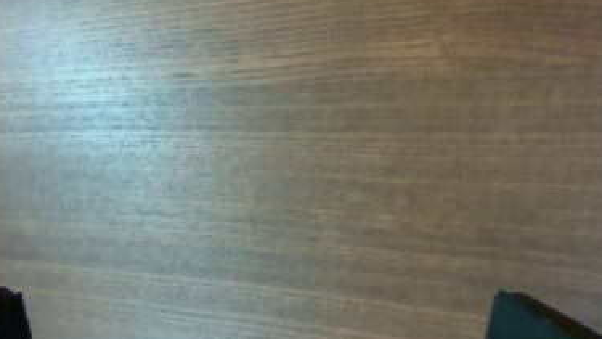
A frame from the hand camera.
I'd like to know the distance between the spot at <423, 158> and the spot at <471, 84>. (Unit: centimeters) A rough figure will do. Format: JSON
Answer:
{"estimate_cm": 3}
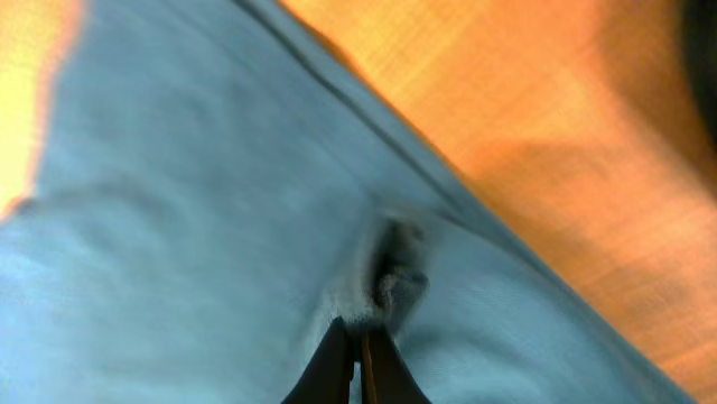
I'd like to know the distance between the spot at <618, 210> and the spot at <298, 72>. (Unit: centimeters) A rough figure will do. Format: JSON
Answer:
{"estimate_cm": 12}
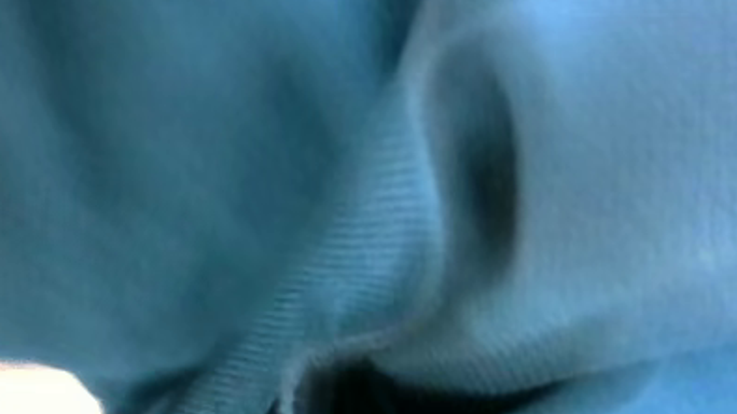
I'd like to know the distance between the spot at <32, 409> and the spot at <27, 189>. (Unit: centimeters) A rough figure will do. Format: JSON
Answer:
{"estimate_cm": 20}
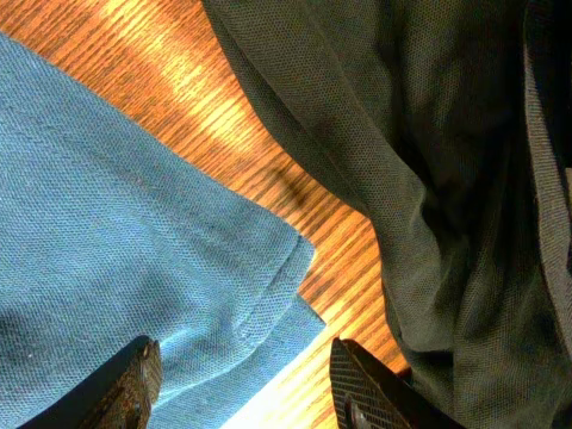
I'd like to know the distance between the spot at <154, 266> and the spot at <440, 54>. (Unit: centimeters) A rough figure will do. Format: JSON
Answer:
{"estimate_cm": 13}
